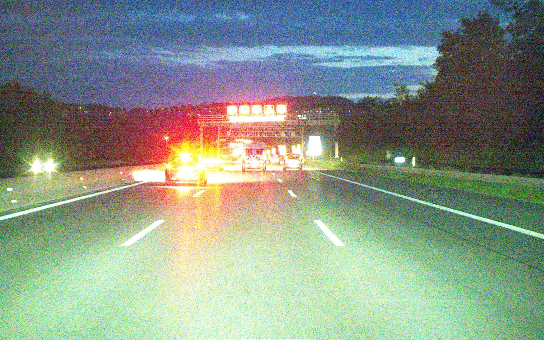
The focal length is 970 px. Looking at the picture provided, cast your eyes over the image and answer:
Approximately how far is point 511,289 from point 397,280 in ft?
4.44

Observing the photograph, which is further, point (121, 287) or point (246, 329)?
point (121, 287)

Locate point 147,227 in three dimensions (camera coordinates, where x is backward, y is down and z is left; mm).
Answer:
(-18897, 1188, 2388)

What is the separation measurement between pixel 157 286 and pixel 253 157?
224 feet

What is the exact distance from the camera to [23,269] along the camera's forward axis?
40.3 feet

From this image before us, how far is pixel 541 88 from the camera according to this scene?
47576 millimetres

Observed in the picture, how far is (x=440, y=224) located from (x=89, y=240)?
318 inches

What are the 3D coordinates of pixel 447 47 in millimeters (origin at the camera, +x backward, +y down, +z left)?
(-64027, -7814, -11671)

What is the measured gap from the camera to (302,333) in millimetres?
8264

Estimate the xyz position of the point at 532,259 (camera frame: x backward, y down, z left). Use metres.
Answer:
(-14.18, 1.35, -3.83)

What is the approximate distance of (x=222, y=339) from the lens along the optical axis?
7.93 meters

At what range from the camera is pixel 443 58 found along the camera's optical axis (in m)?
76.6

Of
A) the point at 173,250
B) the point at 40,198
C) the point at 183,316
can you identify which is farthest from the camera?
the point at 40,198

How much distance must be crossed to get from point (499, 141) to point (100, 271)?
44.6 meters

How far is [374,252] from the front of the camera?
48.6ft

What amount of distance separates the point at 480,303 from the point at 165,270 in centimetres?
432

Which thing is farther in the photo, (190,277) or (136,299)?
(190,277)

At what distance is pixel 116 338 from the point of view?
792cm

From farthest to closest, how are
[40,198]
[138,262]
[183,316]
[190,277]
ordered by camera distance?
[40,198] → [138,262] → [190,277] → [183,316]

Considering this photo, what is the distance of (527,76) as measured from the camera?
4873 centimetres

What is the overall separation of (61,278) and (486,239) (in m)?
8.74

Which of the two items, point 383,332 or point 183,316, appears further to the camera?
point 183,316

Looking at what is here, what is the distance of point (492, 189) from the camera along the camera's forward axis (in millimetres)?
38184
